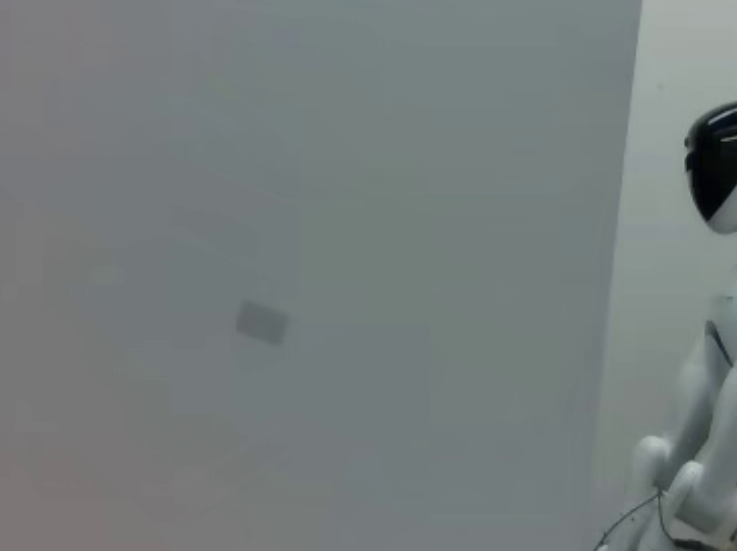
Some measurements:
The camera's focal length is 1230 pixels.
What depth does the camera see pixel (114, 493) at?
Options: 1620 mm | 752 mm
752 mm
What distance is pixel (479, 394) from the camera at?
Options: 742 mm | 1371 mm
742 mm
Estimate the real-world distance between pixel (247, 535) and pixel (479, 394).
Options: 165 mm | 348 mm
165 mm
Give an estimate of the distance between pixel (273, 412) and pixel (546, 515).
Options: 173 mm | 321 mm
173 mm
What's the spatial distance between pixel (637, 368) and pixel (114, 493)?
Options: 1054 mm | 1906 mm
1906 mm
